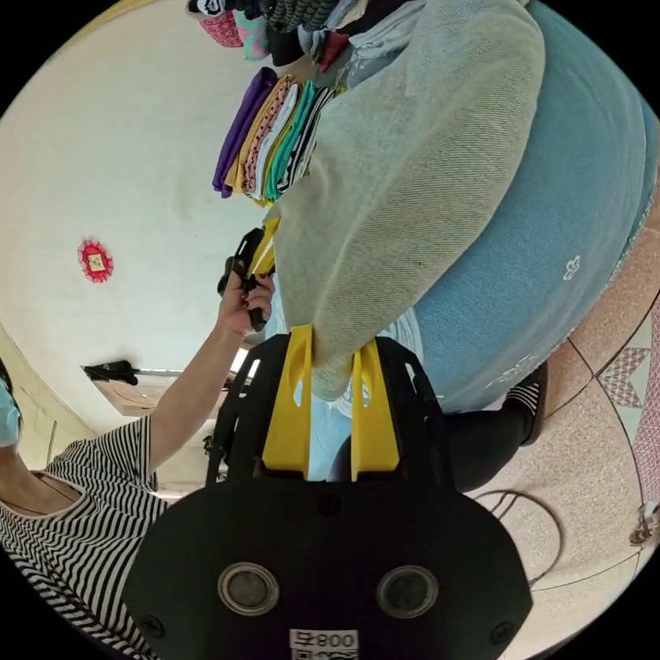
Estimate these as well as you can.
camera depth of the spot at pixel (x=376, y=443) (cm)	6.5
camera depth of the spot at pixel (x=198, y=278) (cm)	114.0
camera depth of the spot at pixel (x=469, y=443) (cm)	30.6
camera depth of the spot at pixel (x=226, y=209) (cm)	92.8
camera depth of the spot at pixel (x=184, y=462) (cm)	272.3
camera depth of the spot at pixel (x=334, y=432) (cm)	36.3
